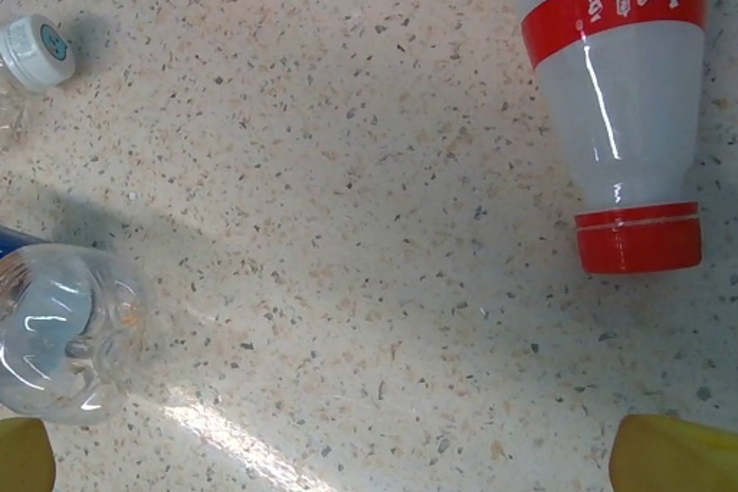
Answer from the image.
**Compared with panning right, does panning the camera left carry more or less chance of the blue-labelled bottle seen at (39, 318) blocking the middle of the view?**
More

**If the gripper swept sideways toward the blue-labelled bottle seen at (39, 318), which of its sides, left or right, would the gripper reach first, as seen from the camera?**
Right

